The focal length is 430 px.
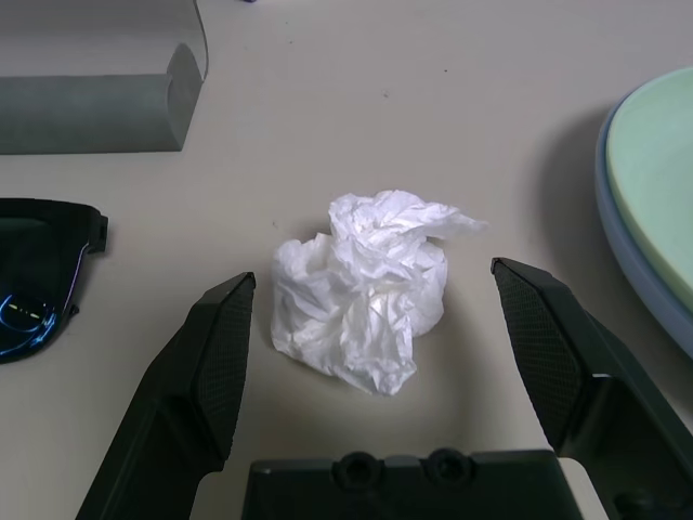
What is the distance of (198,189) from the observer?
0.18 metres

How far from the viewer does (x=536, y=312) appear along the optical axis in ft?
0.33

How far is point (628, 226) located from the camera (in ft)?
0.43

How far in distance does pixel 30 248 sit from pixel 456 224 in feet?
0.46

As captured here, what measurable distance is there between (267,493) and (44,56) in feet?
0.91

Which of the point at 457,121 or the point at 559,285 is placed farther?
the point at 457,121

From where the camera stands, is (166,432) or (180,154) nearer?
(166,432)

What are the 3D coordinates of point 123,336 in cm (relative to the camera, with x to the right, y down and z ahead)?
(-7.1, 2.5, 13.6)

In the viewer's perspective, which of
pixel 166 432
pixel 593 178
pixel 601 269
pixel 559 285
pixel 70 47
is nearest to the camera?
pixel 166 432

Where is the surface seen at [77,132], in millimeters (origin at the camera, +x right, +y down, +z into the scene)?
(-121, -57, 191)

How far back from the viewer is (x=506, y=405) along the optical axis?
122 millimetres

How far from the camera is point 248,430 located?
0.387ft

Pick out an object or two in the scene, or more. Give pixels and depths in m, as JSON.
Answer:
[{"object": "tissue", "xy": [364, 287], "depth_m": 0.123}]

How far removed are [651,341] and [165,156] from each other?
0.20m

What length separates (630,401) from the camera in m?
0.07

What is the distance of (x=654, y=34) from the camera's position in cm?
25.4

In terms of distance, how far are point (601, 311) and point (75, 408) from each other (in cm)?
16.7

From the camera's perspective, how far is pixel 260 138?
196mm
